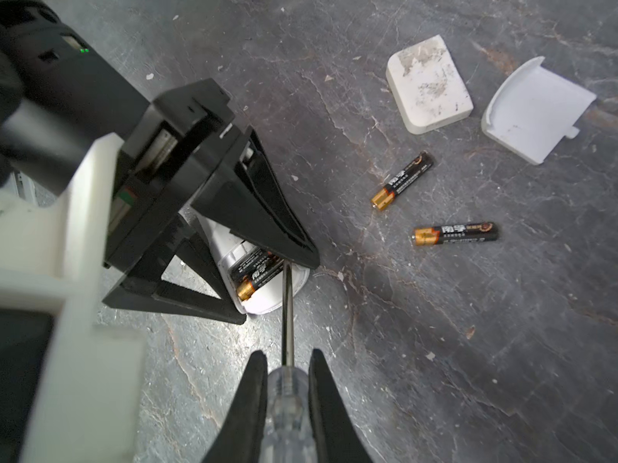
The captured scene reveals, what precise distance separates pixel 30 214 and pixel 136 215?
0.096 feet

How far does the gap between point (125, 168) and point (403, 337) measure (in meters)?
0.16

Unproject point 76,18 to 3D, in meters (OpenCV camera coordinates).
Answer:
(-0.254, -0.218, 0.255)

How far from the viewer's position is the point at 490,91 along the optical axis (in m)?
0.17

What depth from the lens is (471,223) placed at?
163mm

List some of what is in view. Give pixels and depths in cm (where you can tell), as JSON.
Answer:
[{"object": "batteries", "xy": [257, 272], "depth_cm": 16.1}, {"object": "clear-handled screwdriver", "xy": [287, 400]}]

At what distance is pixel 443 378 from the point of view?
15.5 centimetres

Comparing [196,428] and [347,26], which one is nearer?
[196,428]

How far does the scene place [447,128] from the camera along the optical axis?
17.4 cm

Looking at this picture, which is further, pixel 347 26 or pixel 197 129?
pixel 347 26

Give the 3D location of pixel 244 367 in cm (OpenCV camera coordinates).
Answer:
(-4.4, 8.4, 17.2)

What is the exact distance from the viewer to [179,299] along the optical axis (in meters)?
0.13

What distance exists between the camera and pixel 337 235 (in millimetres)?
176

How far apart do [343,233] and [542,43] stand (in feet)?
0.55

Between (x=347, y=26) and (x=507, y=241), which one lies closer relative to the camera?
(x=507, y=241)

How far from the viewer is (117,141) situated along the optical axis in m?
0.09

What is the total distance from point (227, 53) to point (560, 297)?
277 mm

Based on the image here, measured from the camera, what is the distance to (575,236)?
0.509ft
